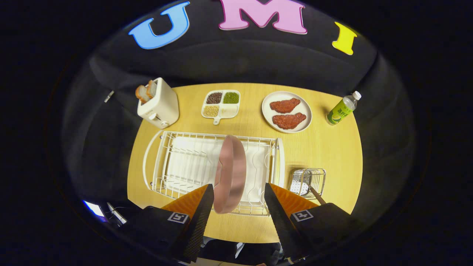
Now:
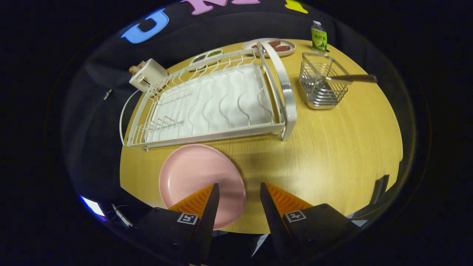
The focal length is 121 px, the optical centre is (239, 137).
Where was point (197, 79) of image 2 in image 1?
[213, 141]
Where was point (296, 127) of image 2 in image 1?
hidden
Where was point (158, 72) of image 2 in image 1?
[170, 108]
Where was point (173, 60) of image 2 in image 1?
[183, 79]
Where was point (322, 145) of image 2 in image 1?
hidden
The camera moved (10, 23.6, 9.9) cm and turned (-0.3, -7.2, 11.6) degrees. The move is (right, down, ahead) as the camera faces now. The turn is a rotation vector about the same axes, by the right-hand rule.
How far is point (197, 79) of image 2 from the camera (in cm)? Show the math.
Same point in image 1: (213, 141)
Lens distortion: too large to triangulate
Depth by eye ≈ 33.5 cm
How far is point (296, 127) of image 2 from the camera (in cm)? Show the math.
Same point in image 1: hidden, so can't triangulate
Depth by eye ≈ 20.3 cm
